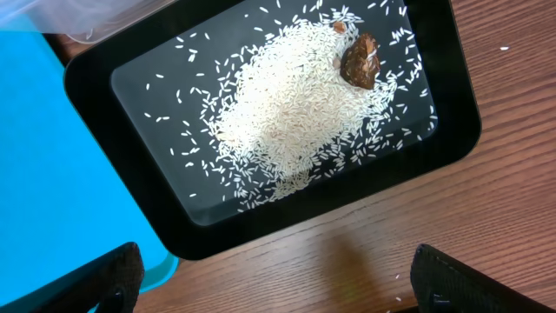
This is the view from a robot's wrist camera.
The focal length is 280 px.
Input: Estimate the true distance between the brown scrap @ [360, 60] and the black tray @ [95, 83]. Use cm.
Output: around 20.7 cm
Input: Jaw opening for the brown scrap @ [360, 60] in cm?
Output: around 2.9 cm
